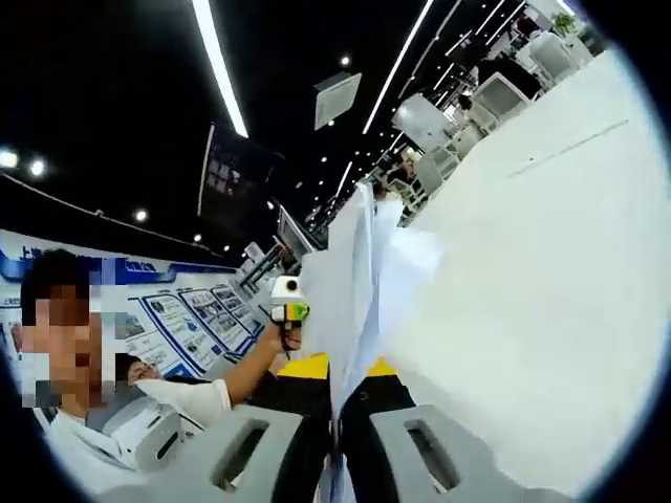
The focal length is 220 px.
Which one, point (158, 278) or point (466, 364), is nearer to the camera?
point (466, 364)

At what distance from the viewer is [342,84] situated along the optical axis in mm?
2547

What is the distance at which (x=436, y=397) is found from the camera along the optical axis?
0.13 meters

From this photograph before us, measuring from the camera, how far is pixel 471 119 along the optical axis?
2509 mm

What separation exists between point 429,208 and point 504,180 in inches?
14.94

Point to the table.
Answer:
(545, 262)

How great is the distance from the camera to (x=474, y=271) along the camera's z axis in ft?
0.72

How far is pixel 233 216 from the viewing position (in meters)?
1.03

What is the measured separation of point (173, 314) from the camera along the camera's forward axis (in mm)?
1875

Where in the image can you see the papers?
(350, 282)

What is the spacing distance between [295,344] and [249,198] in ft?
2.48

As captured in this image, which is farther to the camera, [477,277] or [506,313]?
[477,277]

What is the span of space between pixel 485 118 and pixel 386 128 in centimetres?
357.1

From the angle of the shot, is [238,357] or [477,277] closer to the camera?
[477,277]

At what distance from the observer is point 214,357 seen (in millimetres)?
1935

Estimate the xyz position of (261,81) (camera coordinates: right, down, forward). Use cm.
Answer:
(-91.0, -211.9, 195.8)

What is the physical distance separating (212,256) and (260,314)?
1.83 m

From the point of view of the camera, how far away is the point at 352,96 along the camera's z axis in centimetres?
309.0

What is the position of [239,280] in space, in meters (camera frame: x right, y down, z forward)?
(-2.348, 0.629, 4.980)
